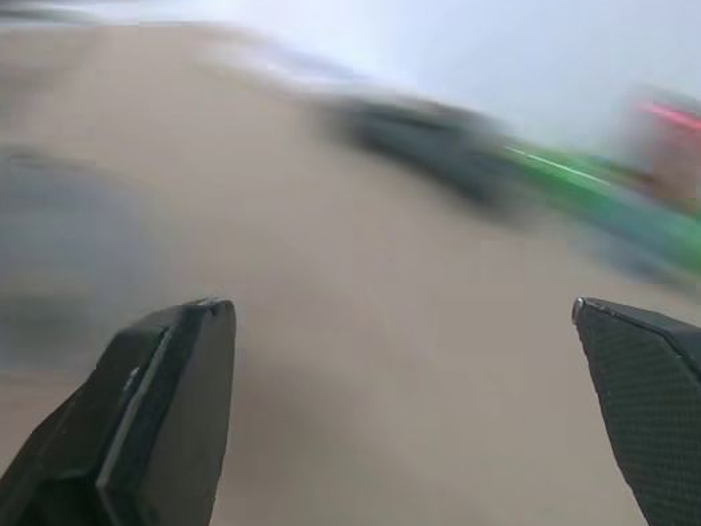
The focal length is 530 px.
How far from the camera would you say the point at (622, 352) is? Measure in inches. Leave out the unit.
3.3

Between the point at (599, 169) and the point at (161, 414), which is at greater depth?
point at (599, 169)

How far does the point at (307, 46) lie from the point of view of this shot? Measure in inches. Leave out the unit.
29.7

